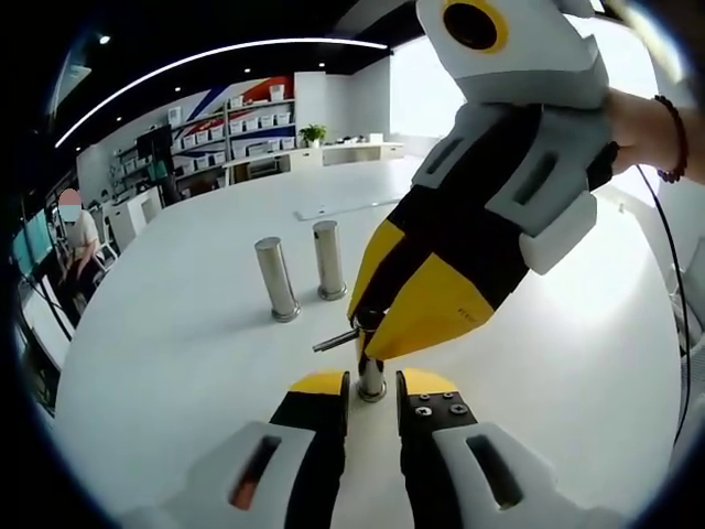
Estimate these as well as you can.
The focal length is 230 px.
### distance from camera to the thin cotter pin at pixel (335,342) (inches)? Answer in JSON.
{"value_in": 3.7}

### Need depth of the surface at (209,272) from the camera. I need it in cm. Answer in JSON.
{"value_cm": 24.1}

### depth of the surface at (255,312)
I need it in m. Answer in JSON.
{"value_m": 0.187}

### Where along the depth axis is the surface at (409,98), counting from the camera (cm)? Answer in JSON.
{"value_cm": 316.4}

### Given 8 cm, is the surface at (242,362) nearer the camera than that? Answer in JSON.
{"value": false}

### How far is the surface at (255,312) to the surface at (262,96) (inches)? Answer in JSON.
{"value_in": 224.4}

